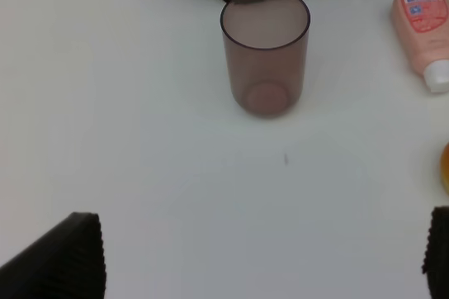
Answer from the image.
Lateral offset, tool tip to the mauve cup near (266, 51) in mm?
right 9 millimetres
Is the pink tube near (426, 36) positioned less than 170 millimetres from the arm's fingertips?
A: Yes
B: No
B
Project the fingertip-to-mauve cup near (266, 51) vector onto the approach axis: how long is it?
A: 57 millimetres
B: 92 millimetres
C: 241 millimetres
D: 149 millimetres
C
